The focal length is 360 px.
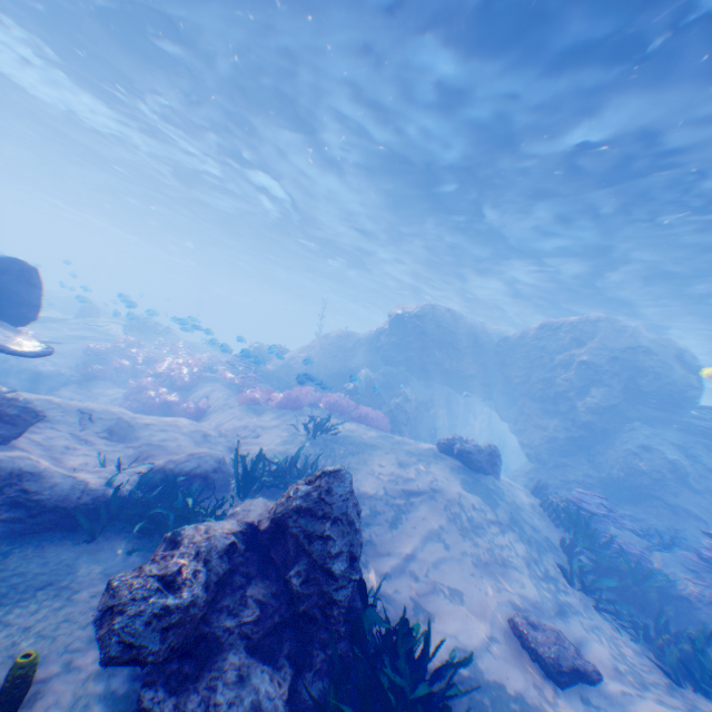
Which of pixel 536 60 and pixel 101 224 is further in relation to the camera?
pixel 101 224

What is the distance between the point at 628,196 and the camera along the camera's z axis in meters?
12.5

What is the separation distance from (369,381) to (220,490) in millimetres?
10677

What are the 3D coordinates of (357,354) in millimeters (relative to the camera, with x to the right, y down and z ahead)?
(92, -92, 19672)

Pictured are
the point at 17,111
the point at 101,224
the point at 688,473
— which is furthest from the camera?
the point at 101,224

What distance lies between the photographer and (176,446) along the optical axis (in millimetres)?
8625

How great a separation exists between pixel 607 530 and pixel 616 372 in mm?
6231

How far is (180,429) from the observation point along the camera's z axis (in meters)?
9.43

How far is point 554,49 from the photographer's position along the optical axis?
873cm

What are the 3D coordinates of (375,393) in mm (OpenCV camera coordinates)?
(966, 1850, 17672)

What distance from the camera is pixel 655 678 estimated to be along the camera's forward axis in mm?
5863

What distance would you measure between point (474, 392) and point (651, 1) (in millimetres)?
15428

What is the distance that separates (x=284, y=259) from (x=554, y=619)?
33.6 meters

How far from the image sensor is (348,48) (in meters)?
10.6

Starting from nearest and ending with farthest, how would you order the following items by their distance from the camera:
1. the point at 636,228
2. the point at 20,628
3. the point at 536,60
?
the point at 20,628 → the point at 536,60 → the point at 636,228

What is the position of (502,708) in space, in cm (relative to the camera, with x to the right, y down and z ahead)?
(187, 449, 454)

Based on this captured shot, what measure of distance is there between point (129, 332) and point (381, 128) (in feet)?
66.3

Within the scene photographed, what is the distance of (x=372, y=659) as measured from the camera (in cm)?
396

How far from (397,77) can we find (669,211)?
1049 centimetres

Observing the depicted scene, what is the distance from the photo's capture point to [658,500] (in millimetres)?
12266

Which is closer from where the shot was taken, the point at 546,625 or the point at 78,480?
the point at 78,480

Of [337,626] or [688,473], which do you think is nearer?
[337,626]

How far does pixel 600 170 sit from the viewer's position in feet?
38.8
